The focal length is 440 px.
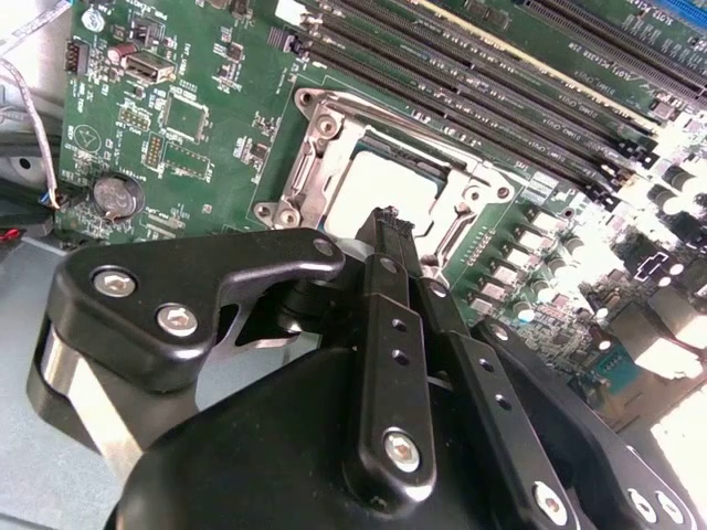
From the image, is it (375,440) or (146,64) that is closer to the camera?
(375,440)

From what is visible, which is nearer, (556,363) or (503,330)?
(503,330)

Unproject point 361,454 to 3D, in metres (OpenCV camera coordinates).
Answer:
(0.001, 0.027, 0.062)

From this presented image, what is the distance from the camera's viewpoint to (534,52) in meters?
0.165

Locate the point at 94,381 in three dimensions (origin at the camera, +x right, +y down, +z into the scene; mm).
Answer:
(-40, 19, 68)

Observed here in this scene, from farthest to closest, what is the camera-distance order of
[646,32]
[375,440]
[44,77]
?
[44,77]
[646,32]
[375,440]

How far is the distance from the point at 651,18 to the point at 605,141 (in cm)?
4.4

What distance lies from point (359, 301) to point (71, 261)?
0.197 feet

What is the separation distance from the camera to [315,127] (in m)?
0.180

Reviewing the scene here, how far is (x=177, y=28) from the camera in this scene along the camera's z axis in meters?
0.170

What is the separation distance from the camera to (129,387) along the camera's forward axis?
0.069 metres

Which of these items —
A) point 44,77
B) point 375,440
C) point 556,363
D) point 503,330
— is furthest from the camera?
point 556,363

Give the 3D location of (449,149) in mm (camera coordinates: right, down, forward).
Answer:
(41, -48, 184)

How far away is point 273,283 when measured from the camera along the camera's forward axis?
102mm

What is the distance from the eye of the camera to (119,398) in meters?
0.066

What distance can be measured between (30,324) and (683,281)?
0.969ft

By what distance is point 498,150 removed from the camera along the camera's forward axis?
18.2 centimetres

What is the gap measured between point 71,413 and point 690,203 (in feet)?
0.772

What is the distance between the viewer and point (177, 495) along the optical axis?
0.052m

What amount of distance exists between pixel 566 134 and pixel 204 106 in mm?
150

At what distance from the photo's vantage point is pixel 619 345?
230 mm

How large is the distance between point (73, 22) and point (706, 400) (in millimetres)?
312

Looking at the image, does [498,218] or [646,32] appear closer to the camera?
[646,32]
